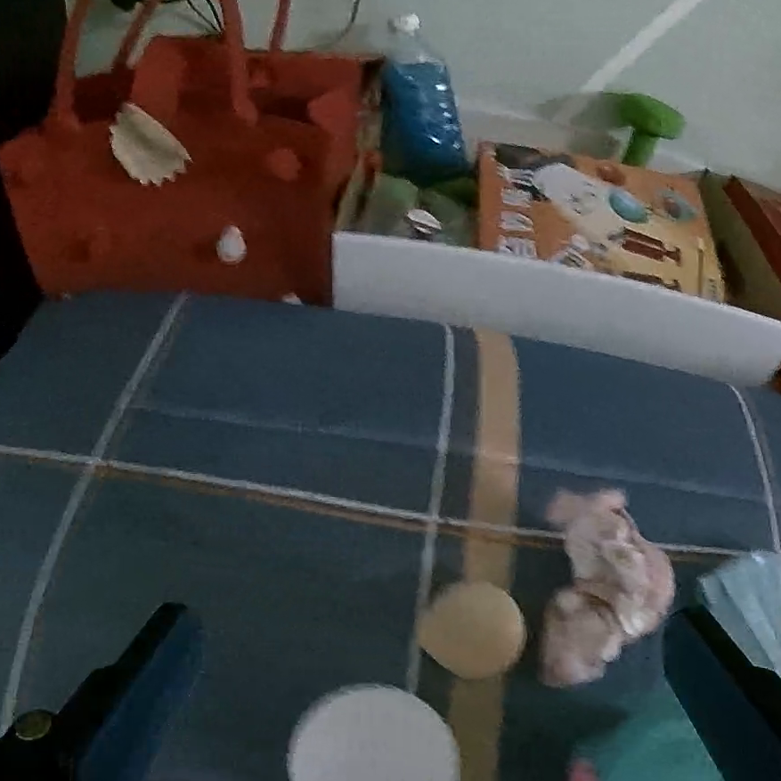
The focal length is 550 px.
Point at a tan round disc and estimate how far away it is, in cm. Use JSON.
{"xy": [473, 630], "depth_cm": 25.5}
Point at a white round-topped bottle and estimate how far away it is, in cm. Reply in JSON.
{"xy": [375, 761], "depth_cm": 14.6}
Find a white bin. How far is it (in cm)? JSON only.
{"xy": [549, 296], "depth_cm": 39.6}
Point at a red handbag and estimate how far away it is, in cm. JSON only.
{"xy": [174, 172], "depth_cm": 33.6}
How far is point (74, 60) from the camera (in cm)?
25.6
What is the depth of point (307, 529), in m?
0.28
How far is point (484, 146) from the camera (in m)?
0.47
